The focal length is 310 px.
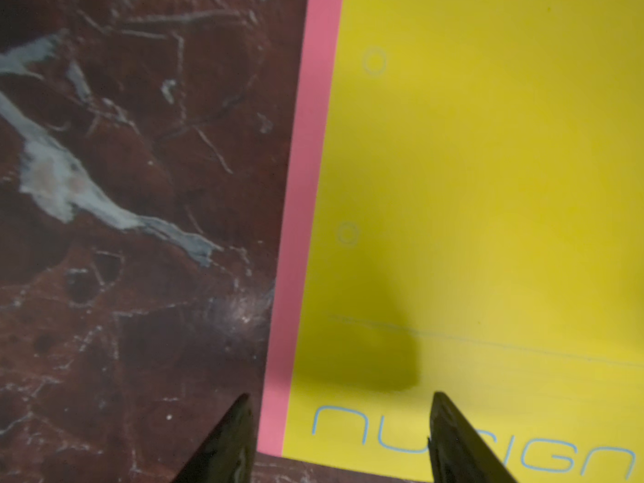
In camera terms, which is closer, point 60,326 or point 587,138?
point 587,138

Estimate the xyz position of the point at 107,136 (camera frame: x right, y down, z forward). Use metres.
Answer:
(-0.067, -0.031, 0.101)

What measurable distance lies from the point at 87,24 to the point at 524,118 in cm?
13.5

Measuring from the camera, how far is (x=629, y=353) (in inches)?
4.06

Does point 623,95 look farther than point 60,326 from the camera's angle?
No

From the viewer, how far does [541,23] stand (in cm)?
8.4

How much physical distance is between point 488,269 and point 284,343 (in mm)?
74

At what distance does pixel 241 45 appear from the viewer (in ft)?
0.303

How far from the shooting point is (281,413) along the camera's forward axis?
0.385ft

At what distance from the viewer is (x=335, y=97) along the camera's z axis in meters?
0.093

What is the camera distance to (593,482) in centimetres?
11.4

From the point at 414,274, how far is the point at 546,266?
0.044 metres

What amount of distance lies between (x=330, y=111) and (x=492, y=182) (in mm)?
56

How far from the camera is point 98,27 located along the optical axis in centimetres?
9.4

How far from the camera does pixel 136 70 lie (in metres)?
0.096

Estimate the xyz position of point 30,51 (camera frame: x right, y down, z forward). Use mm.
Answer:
(-87, -54, 97)

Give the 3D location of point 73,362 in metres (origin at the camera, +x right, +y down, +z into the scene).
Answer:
(-0.090, 0.041, 0.120)

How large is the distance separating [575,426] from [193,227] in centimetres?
15.2

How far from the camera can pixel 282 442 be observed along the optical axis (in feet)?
0.394

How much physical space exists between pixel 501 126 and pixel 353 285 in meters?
0.067
